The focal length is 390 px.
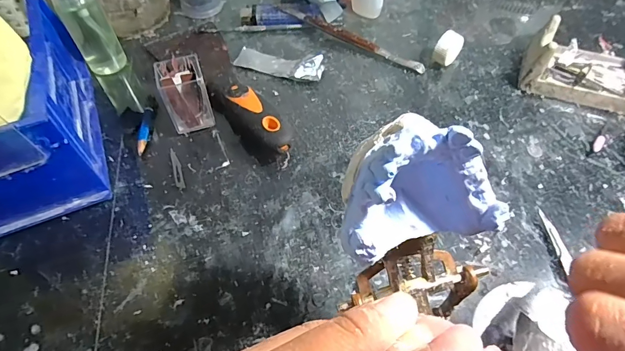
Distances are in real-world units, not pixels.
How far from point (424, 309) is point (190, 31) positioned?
13.99 inches

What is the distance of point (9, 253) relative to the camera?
0.271m

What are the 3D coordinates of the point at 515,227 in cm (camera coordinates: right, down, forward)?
(14.3, 3.7, 27.4)

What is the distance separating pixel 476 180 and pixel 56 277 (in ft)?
0.874

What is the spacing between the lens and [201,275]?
0.258 metres

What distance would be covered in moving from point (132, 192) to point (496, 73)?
0.334 metres

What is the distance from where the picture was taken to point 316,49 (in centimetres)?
38.9

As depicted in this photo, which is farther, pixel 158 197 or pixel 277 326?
pixel 158 197

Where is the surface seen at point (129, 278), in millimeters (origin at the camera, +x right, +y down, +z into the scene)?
(-122, 68, 259)

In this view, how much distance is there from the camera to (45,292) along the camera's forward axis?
253mm

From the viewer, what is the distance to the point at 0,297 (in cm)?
25.2

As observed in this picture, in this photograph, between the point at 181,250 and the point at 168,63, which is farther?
the point at 168,63

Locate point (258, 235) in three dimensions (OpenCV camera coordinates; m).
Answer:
(-0.038, 0.043, 0.274)

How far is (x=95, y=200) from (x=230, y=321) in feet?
0.457

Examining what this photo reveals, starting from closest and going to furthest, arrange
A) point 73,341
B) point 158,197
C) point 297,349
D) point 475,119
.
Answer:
point 297,349 < point 73,341 < point 158,197 < point 475,119

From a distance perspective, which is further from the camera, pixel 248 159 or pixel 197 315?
pixel 248 159

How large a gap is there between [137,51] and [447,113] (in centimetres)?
30.8

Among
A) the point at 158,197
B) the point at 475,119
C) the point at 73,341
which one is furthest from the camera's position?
the point at 475,119

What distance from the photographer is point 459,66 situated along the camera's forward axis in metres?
0.371

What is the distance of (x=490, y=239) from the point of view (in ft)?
0.877

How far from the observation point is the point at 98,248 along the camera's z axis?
271 mm

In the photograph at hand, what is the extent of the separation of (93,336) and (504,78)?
1.257 ft

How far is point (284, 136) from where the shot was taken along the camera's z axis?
296 mm
